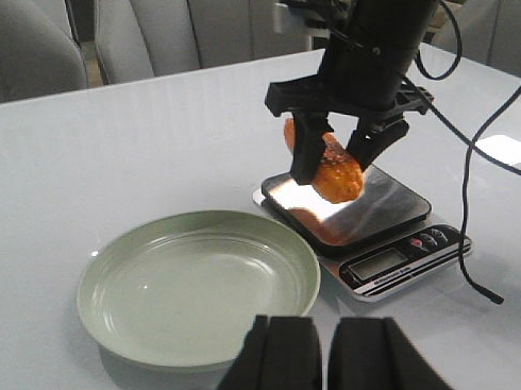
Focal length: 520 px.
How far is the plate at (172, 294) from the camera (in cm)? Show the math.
Physical size ≈ 19.2 cm
Edge pixels: (81, 319), (316, 260)
Apparent size = √((316 − 81)² + (319 − 260)²) = 242 px
Distance from the camera = focal length × physical size / apparent size = 520 × 19.2 / 242 = 41.3 cm
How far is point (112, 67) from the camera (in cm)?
102.0
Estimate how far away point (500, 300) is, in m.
0.47
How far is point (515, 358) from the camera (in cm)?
42.2
